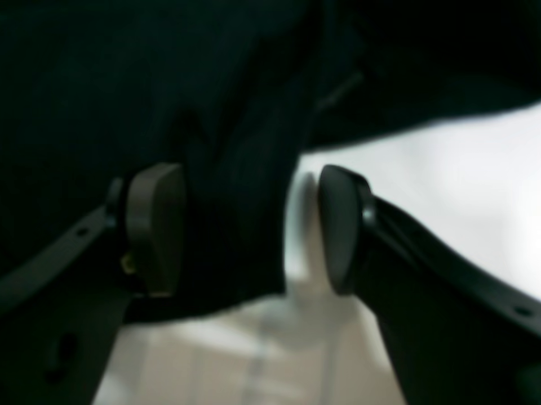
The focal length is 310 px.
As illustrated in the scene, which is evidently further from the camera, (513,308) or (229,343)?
(229,343)

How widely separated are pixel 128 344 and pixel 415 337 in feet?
0.435

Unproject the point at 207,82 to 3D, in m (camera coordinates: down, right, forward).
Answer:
(-0.050, -0.026, 0.128)

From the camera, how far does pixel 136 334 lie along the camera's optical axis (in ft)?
0.476

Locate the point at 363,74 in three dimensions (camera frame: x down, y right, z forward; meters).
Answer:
(-0.047, 0.034, 0.116)

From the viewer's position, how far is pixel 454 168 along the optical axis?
0.119 metres

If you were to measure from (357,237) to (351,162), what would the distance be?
0.041m

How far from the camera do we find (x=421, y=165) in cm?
12.2

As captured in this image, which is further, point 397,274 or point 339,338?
point 339,338

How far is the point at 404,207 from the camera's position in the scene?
0.123 metres

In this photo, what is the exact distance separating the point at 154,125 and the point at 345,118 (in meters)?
0.081

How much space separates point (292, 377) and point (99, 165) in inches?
4.94

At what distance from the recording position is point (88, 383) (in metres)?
0.072

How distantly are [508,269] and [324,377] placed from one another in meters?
0.076

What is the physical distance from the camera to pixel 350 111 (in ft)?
0.377

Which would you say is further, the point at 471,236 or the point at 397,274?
the point at 471,236

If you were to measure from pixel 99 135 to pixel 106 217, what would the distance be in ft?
0.266

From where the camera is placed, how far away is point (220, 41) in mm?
130

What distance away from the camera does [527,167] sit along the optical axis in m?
0.113

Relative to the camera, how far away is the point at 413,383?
0.245ft

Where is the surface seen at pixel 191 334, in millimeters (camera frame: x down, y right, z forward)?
(60, -36, 136)
